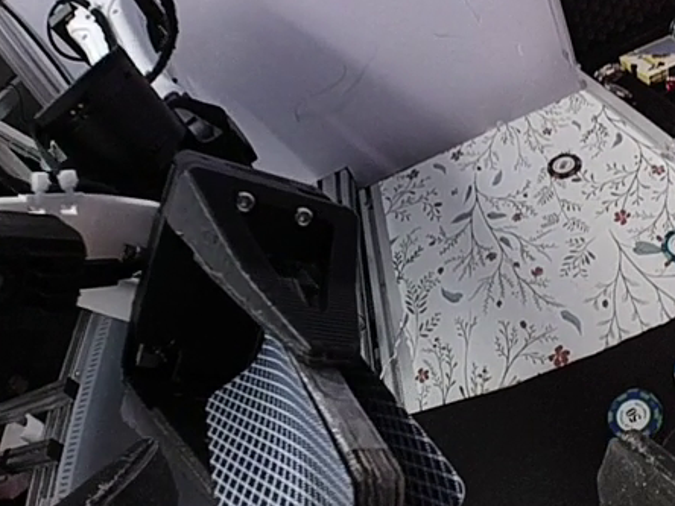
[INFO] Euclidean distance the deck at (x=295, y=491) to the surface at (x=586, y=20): 64.4cm
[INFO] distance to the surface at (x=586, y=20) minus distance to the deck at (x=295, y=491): 44.0cm
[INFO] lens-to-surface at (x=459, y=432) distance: 40.7cm
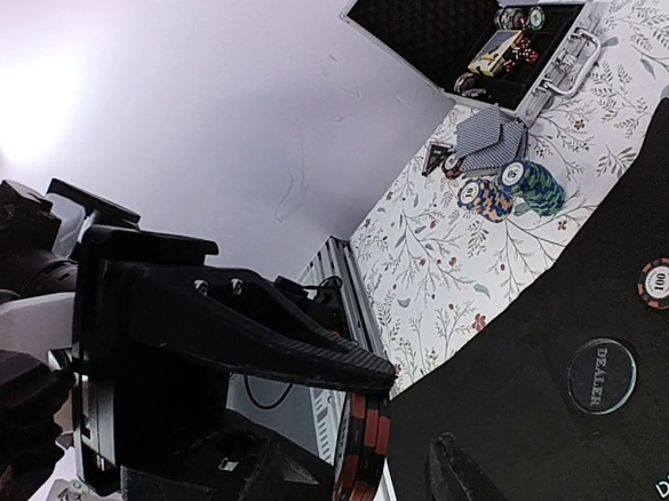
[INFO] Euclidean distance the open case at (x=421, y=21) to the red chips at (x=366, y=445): 61.3cm
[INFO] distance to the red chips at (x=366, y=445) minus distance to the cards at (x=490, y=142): -35.7cm
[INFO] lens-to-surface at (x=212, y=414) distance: 15.0cm
